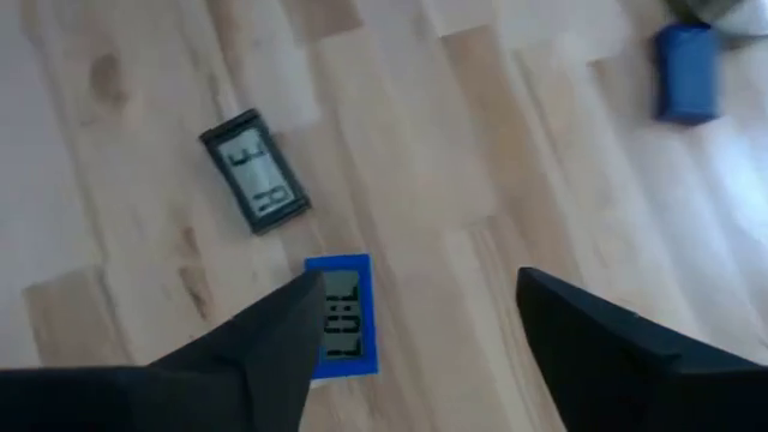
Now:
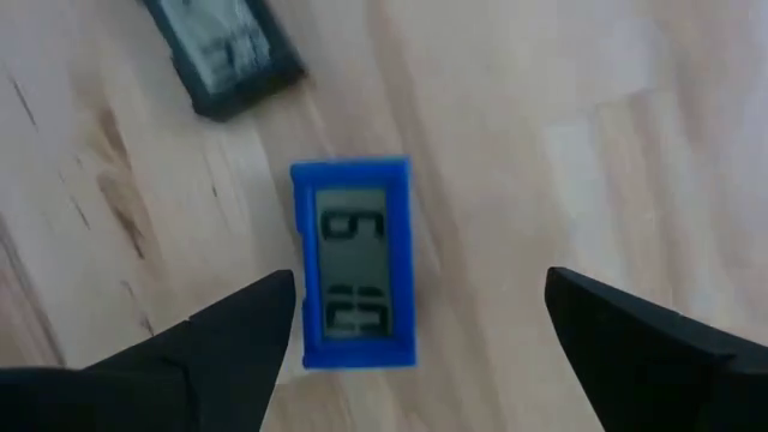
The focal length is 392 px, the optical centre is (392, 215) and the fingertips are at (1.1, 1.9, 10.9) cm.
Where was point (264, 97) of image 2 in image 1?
[285, 221]
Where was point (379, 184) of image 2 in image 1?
[354, 269]
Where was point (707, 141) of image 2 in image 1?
[531, 245]
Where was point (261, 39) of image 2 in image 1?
[287, 189]
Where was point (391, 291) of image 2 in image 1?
[362, 329]
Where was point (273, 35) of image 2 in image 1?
[293, 185]
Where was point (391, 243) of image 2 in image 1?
[362, 302]
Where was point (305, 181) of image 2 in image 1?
[312, 267]
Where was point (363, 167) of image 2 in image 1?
[344, 259]
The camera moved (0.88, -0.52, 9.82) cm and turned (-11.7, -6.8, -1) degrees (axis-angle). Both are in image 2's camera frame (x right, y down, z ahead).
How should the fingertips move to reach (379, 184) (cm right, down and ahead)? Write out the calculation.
Match in image 1: (354, 269)
Lens distortion: small
Without the rotation = (354, 269) rotated by (11.7, 6.8, 1) degrees = (401, 188)
Parallax in x = 401 - 379 = 22 px
Pixels from centre = 401 - 392 = 9 px
Depth = (focal length * move right - pixels from centre * move ahead) / parallax = (392 * 0.88 - 9 * 9.82) / 22 = (344.96 - 88.38) / 22 = 256.58 / 22 = 11.7 cm
Right of the camera = (x - centre x) * depth / focal length = (379 - 392) * 11.7 / 392 = -0.4 cm
Down from the camera = (y - centre y) * depth / focal length = (184 - 215) * 11.7 / 392 = -0.9 cm
From the fingertips = (right, down, depth) - fingertips = (-0.4, -0.9, 11.7) - (1.1, 1.9, 10.9) = (-1.5, -2.8, 0.8) cm
Would the fingertips close on that exact spot? no
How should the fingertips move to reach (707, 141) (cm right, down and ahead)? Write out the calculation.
Match in image 1: (531, 245)
Lens distortion: small
Without the rotation = (531, 245) rotated by (11.7, 6.8, 1) degrees = (587, 167)
Parallax in x = 587 - 707 = -120 px
Pixels from centre = 587 - 392 = 195 px
Depth = (focal length * move right - pixels from centre * move ahead) / parallax = (392 * 0.88 - 195 * 9.82) / (-120) = (344.96 - 1914.9) / (-120) = -1569.94 / (-120) = 13.1 cm
Right of the camera ~ 10.7 cm
Down from the camera ~ -2.5 cm
From the fingertips = (right, down, depth) - fingertips = (10.7, -2.5, 13.1) - (1.1, 1.9, 10.9) = (9.6, -4.4, 2.2) cm
Would the fingertips close on that exact spot? no
